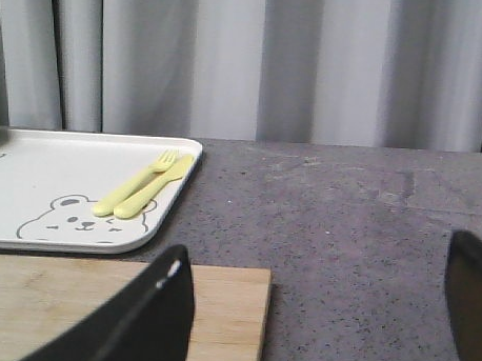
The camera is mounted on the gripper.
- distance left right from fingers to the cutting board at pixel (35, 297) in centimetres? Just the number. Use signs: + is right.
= -20.1
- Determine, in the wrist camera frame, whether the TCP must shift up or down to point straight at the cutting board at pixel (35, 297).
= down
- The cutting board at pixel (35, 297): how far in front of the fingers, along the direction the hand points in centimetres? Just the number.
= 20.7
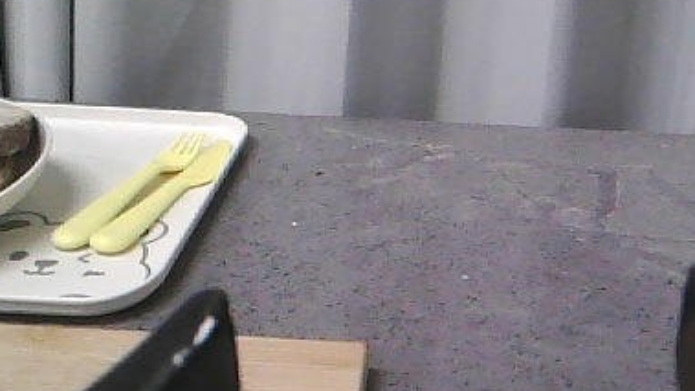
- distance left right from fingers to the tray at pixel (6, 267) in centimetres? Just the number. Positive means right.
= -24.1
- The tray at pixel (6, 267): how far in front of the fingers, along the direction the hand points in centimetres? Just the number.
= 32.4
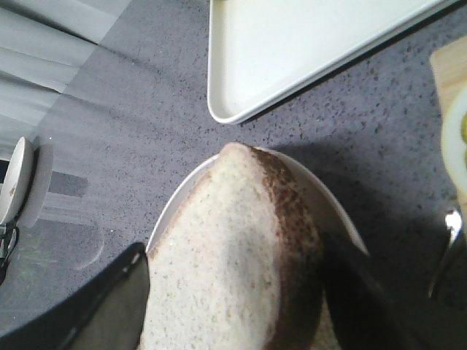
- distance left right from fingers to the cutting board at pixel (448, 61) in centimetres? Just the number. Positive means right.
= 8.1
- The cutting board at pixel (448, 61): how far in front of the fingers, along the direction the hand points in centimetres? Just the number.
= 4.9
